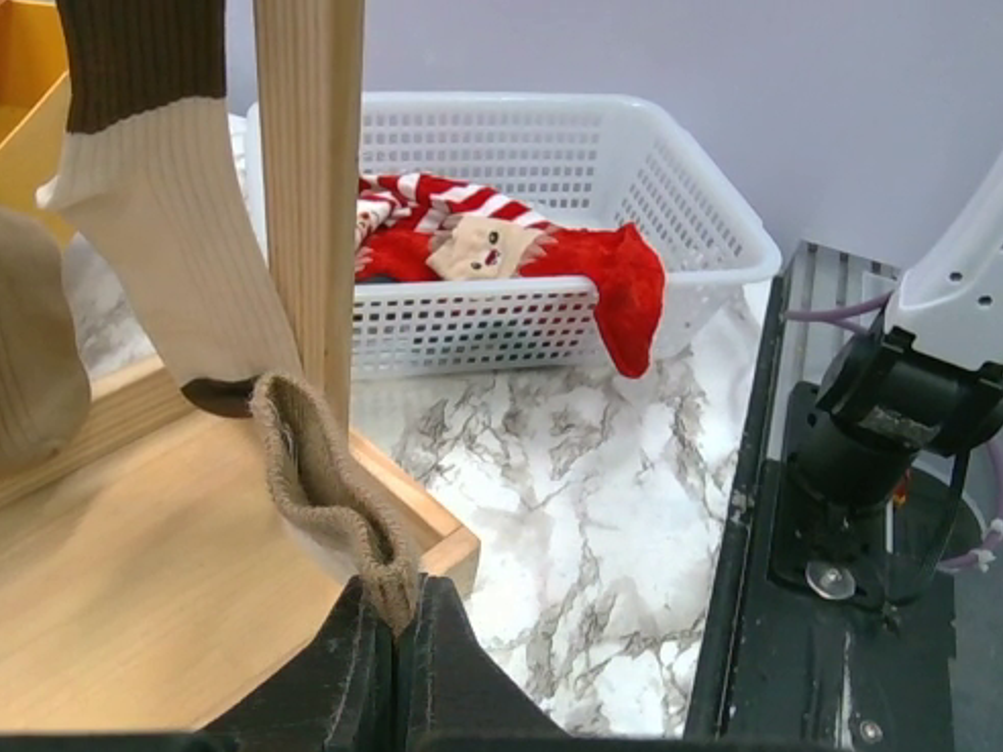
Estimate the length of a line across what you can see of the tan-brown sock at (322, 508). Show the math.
True size: about 1.4 cm
Edges: (295, 525), (367, 482)
Apparent size = sqrt((367 - 295)^2 + (525 - 482)^2) = 84 px
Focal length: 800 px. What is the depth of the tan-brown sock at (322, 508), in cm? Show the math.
Depth = focal length * true size / apparent size = 800 * 1.4 / 84 = 13.3 cm
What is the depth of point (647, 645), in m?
0.458
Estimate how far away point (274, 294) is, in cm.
34.3
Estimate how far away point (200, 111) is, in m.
0.309
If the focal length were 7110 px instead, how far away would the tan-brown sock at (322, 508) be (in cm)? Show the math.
Depth = focal length * true size / apparent size = 7110 * 1.4 / 84 = 118.5 cm
